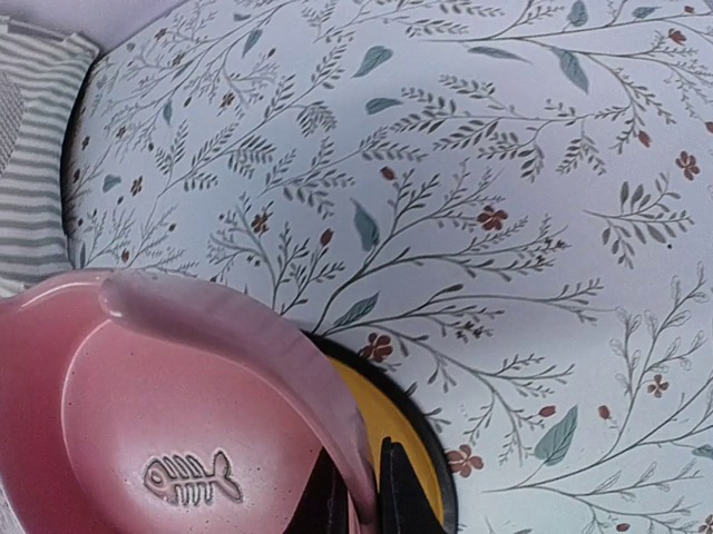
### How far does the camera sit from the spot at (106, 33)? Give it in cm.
Estimated at 36.0cm.

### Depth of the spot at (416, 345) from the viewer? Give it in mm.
Close to 190mm.

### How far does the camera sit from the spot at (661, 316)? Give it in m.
I'd say 0.151m.

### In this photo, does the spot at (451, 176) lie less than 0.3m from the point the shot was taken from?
yes

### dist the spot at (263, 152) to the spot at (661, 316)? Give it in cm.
Looks like 25.7cm.

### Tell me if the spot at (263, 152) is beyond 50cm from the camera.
no

